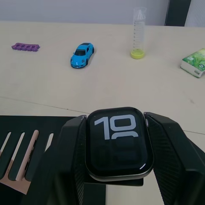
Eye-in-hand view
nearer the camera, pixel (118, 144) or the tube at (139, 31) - pixel (118, 144)
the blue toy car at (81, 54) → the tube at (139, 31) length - 15.3 cm
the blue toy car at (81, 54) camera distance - 43.9 cm
